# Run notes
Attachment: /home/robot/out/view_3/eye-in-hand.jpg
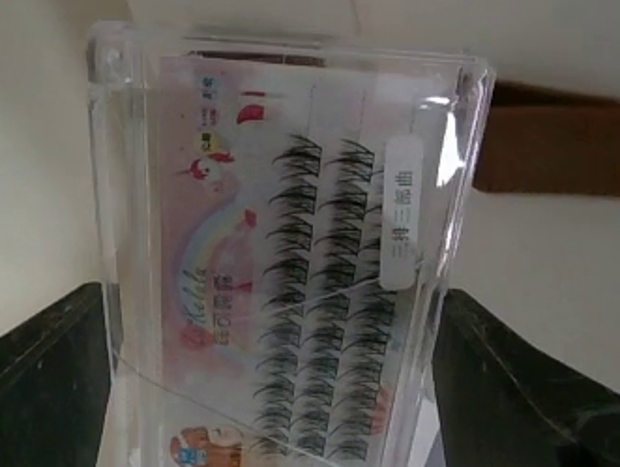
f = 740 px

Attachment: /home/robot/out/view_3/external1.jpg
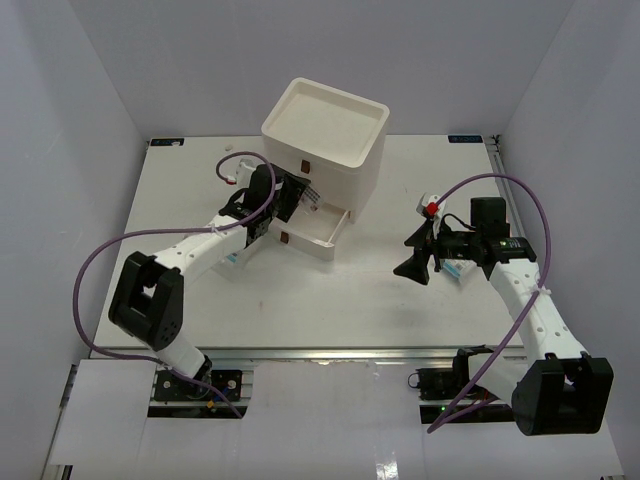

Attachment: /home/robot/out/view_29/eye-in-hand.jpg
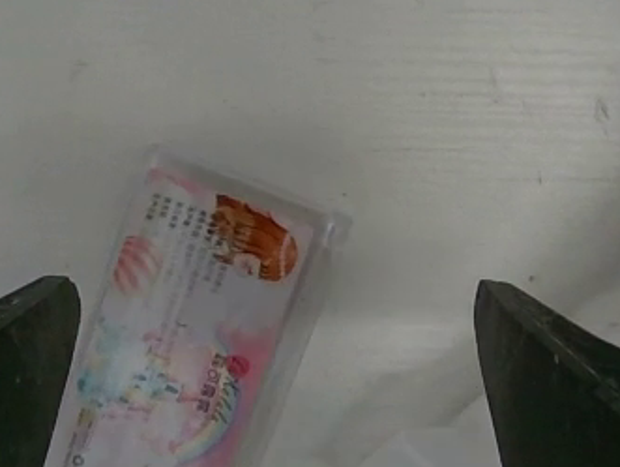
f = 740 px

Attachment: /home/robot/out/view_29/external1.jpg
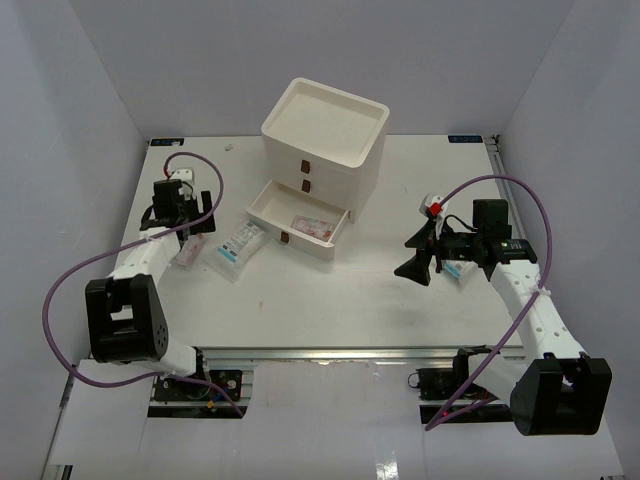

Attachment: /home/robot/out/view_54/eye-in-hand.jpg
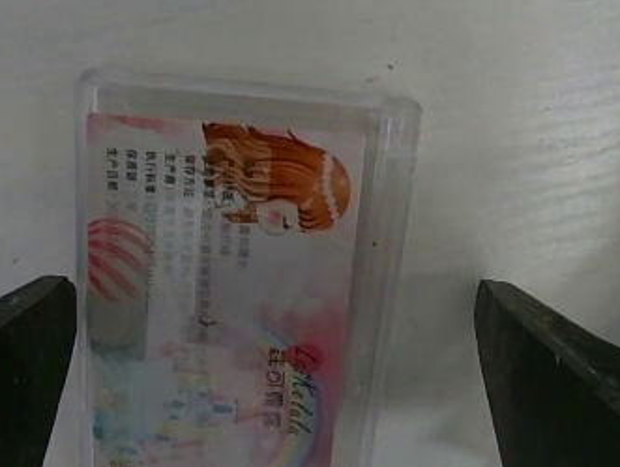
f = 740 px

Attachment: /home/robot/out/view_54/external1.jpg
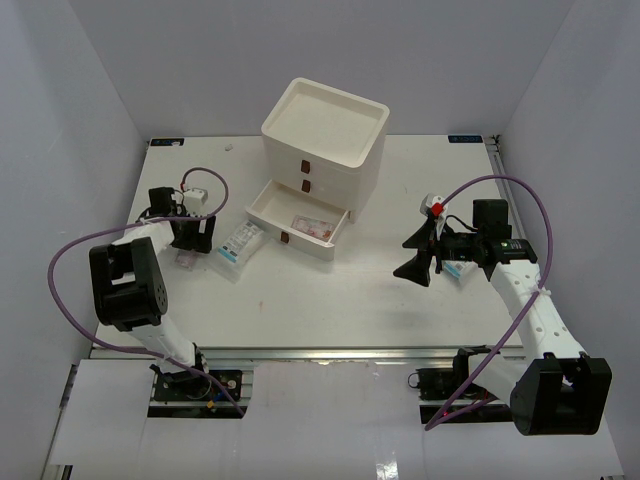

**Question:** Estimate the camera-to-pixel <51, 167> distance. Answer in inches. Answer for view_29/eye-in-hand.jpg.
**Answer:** 8.7

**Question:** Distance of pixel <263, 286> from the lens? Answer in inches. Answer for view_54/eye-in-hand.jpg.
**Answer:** 5.6

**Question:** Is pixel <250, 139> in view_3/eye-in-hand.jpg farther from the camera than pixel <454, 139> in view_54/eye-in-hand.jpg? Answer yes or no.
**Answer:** No

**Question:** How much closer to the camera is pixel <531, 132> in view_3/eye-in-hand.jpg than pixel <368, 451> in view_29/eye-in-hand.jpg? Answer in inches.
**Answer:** 3.3

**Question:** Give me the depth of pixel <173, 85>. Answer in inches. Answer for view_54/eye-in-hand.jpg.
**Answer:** 5.5

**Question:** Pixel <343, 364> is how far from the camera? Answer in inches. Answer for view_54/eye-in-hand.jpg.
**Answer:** 5.8

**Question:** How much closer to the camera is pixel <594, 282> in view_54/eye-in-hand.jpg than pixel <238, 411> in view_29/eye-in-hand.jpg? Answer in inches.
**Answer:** 2.4

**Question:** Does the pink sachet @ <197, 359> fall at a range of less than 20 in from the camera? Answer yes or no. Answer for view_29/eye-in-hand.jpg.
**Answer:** Yes

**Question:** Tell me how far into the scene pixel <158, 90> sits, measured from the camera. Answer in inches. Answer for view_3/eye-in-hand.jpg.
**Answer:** 4.4

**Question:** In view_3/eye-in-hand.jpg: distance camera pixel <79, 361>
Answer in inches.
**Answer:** 4.7

